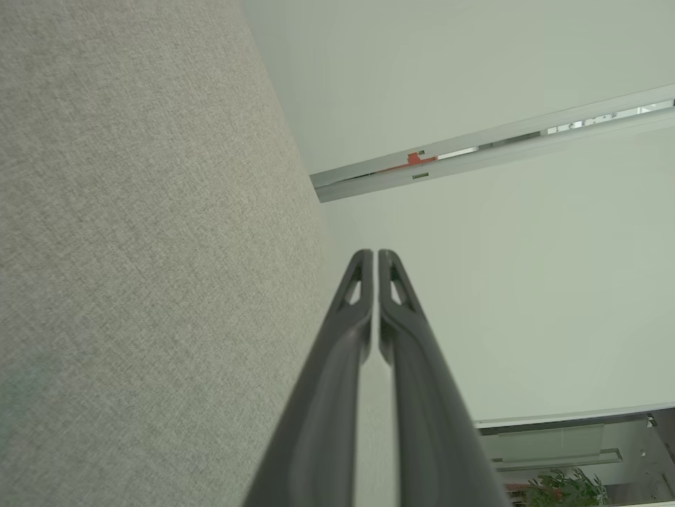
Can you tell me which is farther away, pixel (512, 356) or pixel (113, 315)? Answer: pixel (512, 356)
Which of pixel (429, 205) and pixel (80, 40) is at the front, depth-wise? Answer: pixel (80, 40)
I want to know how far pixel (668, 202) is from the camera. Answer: 66.6 centimetres
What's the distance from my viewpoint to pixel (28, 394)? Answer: 13.2 centimetres
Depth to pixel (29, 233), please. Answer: 13.9 centimetres
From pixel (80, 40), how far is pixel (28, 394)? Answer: 16.3 centimetres
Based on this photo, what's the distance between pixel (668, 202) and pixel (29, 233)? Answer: 99.4 centimetres
